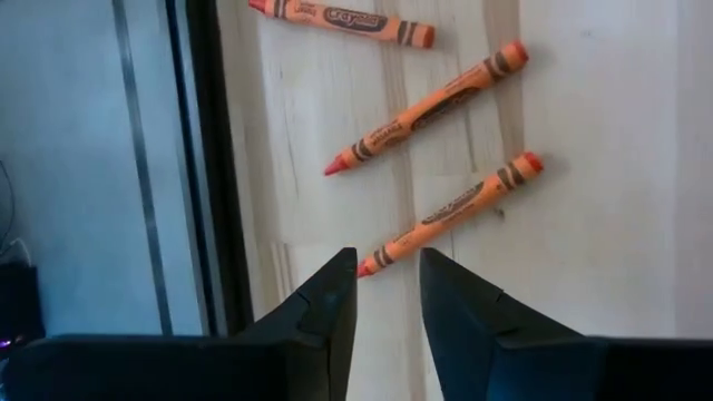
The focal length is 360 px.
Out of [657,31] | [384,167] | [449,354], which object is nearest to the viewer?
[449,354]

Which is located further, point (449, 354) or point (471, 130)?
point (471, 130)

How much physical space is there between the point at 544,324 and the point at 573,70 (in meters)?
0.09

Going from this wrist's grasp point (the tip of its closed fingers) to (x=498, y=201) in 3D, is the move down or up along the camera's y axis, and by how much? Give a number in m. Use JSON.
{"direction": "up", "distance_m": 0.020}

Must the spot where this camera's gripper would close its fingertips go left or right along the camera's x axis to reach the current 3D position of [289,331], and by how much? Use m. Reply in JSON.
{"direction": "left", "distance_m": 0.022}

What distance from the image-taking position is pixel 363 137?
0.488 feet

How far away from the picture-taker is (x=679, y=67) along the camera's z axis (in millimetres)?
106

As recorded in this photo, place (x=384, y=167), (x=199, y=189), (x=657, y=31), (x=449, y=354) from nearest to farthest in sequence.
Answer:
(x=449, y=354) < (x=657, y=31) < (x=384, y=167) < (x=199, y=189)

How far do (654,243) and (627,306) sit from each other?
2.3cm

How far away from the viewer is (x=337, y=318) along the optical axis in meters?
0.06

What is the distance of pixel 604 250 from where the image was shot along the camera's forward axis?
0.396 feet

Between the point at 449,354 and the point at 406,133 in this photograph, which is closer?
the point at 449,354

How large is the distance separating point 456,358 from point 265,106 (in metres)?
0.14

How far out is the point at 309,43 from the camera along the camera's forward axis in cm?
15.6

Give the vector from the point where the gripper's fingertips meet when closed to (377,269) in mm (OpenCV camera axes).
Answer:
(-2, 9, 44)

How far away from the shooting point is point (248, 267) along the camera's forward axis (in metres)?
0.19

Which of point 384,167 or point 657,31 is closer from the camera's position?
point 657,31

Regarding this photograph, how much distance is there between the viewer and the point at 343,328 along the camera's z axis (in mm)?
71

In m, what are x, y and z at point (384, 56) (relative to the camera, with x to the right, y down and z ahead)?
(0.010, -0.059, 0.143)

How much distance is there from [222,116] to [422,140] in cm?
10.3

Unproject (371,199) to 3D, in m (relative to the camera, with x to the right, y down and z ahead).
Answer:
(0.005, -0.002, 0.154)

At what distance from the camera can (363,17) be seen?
14.3cm

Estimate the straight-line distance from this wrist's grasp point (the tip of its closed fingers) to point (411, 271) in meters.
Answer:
0.04

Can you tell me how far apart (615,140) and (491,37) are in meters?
0.05

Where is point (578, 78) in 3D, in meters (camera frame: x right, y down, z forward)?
(0.072, -0.041, 0.117)

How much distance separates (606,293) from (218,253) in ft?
0.55

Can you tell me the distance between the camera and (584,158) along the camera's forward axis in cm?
12.0
